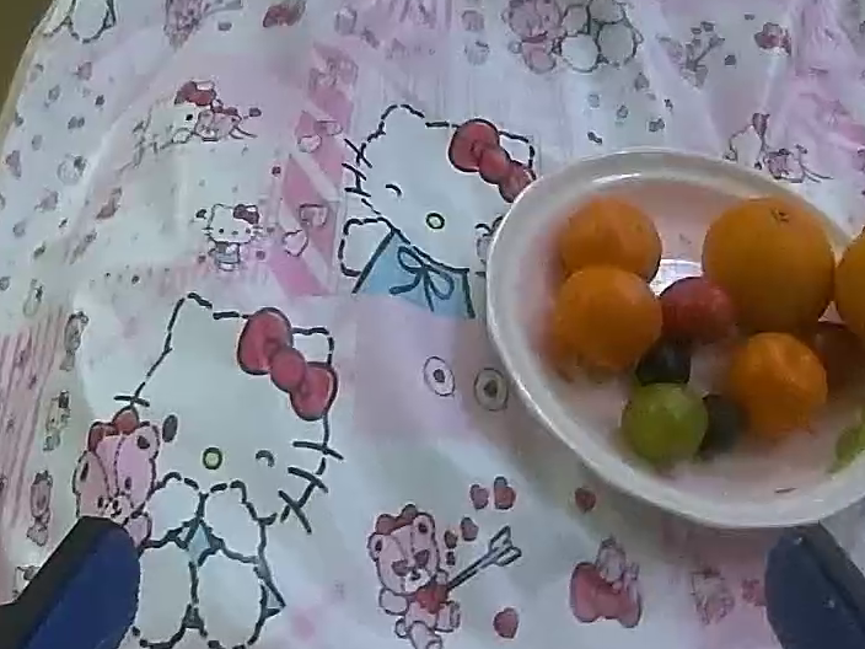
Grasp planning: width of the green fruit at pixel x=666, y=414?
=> I'd say 1.3 inches.
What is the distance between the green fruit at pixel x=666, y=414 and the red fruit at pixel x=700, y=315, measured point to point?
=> It comes to 2.0 inches.
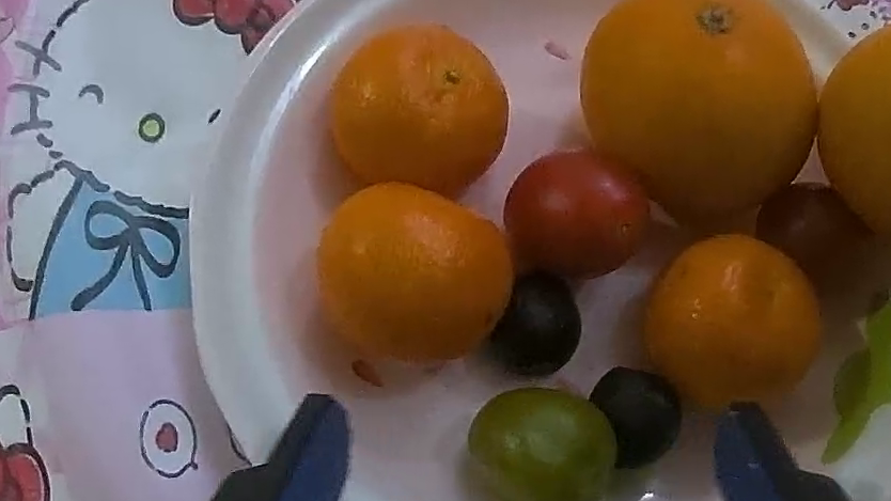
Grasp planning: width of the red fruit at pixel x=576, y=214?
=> I'd say 1.3 inches.
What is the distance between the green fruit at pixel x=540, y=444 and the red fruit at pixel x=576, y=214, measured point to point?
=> It comes to 2.0 inches.
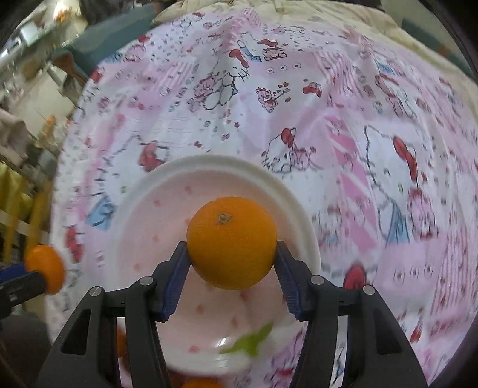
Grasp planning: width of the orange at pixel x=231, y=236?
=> I'd say 2.1 inches.
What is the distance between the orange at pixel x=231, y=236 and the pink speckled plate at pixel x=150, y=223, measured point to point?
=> It comes to 4.6 inches.
